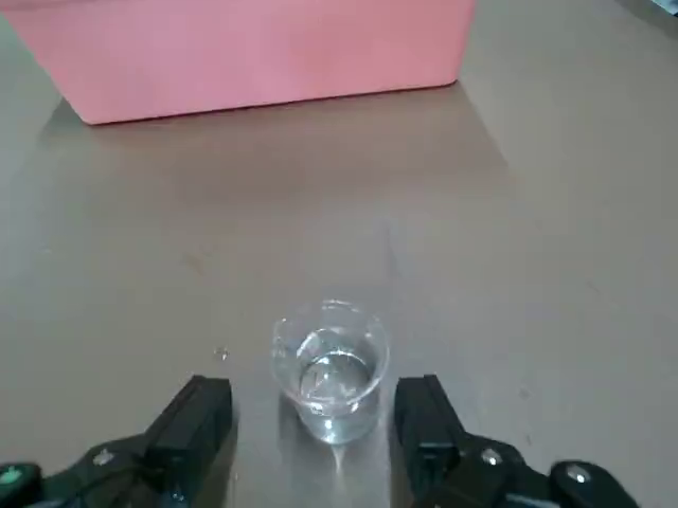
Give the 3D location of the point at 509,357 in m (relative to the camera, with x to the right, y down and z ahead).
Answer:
(0.072, 0.043, 0.177)

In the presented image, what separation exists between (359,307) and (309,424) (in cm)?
6.0

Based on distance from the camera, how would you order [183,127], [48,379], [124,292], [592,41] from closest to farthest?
[48,379] < [124,292] < [183,127] < [592,41]

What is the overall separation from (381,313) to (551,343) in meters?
0.076

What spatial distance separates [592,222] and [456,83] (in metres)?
0.167

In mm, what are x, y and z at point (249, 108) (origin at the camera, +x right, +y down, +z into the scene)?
(-74, -119, 324)

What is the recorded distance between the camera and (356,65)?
0.987 feet

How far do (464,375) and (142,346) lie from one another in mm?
148

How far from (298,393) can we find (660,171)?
0.249 m

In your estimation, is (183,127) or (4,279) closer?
(4,279)

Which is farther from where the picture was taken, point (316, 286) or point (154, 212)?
point (154, 212)

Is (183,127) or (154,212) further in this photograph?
(183,127)

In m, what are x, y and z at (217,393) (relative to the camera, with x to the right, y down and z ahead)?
(-0.039, 0.043, 0.129)

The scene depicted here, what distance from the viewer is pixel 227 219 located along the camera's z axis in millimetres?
244

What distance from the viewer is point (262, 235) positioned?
23.4 centimetres

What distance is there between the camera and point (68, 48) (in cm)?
27.2

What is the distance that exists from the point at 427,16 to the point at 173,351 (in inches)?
10.40

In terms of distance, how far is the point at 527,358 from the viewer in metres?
0.176

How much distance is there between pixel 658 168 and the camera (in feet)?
0.811

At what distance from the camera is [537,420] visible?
0.523 feet

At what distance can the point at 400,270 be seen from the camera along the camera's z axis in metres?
0.211

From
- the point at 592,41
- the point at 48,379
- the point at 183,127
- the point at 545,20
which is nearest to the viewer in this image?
the point at 48,379

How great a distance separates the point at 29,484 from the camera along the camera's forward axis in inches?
3.24
